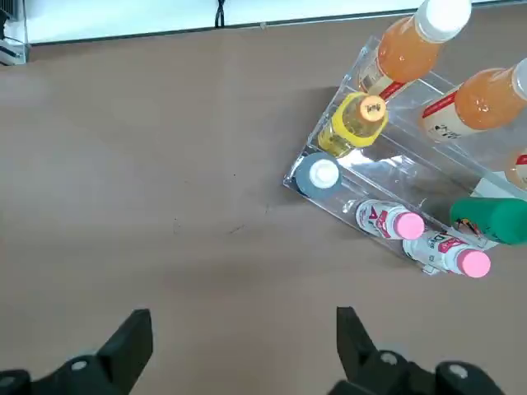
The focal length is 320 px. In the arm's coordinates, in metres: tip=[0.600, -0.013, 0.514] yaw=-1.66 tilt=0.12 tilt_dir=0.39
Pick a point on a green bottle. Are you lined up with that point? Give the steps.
Green bottle: pixel (495, 218)
Where the gripper would land: (275, 222)
Gap right in the picture ≈ 0.309 m
Gap up in the picture ≈ 0.021 m
Picture right, in the arm's axes = (cos(yaw), sin(yaw)) = (cos(-1.66), sin(-1.66)) = (-0.089, -0.996)
Picture up, in the arm's axes = (-sin(yaw), cos(yaw)) = (0.996, -0.089)
Move = gap right × picture right + gap up × picture up = 0.309 × (-0.089, -0.996) + 0.021 × (0.996, -0.089) = (-0.007, -0.310) m
New position = tip + move = (0.600, -0.013) + (-0.007, -0.310) = (0.593, -0.323) m
Distance to move = √((-0.007)² + (-0.310)²) = 0.310 m
Lined up (within 0.02 m)? 0.310 ≥ 0.02, so no
